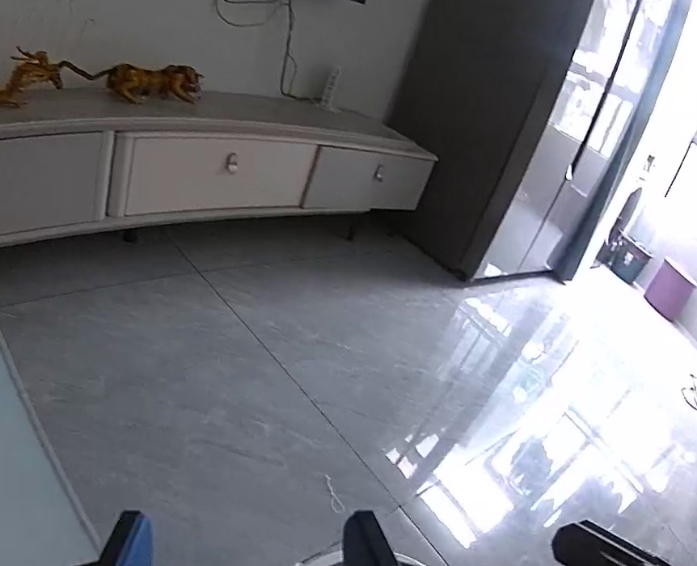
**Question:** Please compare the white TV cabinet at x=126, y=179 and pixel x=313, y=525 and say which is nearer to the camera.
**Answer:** pixel x=313, y=525

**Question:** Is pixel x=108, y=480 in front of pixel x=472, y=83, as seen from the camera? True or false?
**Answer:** true

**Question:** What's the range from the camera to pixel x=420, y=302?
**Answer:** 1.596 meters

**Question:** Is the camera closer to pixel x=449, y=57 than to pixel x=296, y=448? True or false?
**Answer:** false

